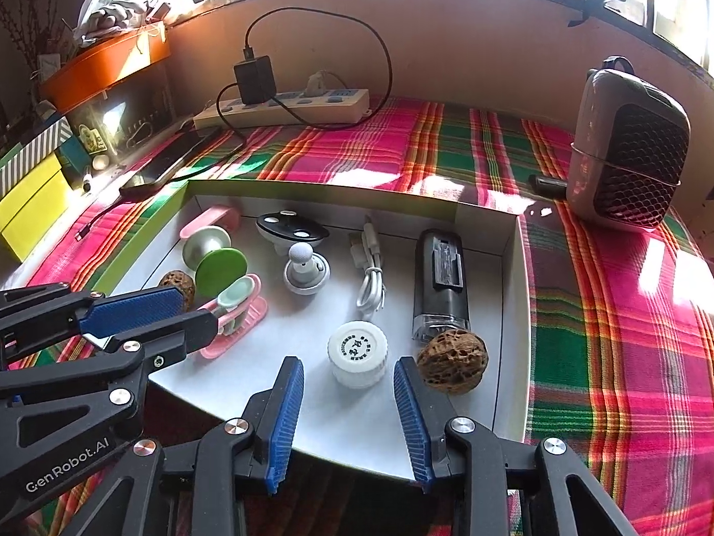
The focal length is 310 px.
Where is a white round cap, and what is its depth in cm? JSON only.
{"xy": [357, 346], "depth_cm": 13.7}
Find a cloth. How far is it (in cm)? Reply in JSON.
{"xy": [607, 388], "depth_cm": 12.3}
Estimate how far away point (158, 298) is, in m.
0.139
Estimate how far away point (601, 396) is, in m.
0.120
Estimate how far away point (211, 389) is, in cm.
14.8
